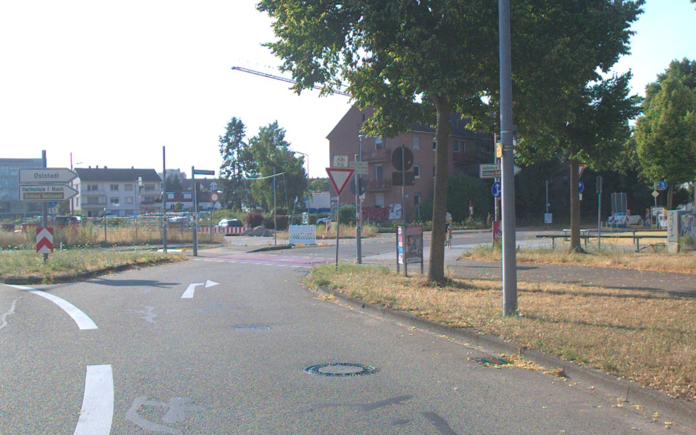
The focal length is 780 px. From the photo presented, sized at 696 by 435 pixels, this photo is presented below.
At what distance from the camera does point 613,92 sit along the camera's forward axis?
82.8 feet

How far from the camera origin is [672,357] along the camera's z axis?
7702mm

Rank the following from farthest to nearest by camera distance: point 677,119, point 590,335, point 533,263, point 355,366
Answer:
point 677,119 → point 533,263 → point 590,335 → point 355,366

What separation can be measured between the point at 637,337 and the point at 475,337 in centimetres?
187

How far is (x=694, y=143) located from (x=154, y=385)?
5796 centimetres

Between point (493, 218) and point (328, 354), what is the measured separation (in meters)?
62.4

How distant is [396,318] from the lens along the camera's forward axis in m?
12.0

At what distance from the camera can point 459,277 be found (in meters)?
18.5

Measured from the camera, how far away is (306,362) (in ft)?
27.3

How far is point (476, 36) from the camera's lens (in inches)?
518

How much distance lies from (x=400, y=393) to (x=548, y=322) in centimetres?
414

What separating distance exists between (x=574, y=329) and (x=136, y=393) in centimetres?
535

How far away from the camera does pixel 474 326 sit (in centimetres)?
1015

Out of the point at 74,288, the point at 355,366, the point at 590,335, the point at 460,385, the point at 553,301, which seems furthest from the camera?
the point at 74,288

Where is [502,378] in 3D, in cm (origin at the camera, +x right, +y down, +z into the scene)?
(147, 146, 755)

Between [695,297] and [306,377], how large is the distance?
7.74m

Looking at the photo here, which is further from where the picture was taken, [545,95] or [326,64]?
[326,64]

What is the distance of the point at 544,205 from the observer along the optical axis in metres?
78.4

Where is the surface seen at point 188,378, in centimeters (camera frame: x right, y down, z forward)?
(-152, 146, 744)

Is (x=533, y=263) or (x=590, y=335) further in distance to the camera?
(x=533, y=263)

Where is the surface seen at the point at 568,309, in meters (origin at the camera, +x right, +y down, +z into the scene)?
(3.35, 1.32, 11.99)

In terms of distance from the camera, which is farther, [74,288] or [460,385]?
[74,288]

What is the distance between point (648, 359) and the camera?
771cm
